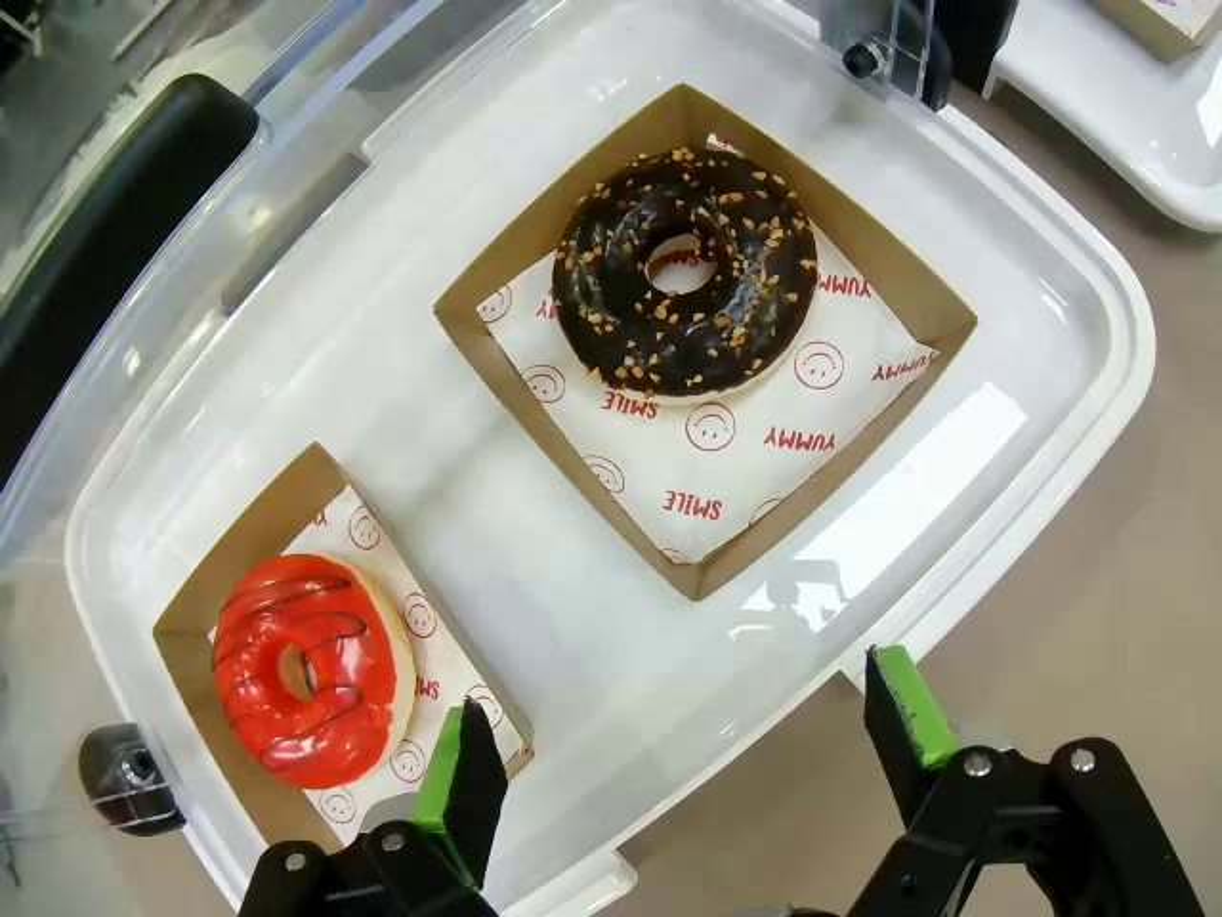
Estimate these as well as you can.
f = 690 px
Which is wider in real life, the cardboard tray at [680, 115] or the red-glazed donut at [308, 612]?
The cardboard tray

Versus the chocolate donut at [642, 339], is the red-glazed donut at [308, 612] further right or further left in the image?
Left

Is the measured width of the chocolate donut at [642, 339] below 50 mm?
No

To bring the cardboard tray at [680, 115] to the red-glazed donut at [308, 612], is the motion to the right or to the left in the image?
Left

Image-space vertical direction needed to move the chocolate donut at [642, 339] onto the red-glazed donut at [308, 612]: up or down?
Down

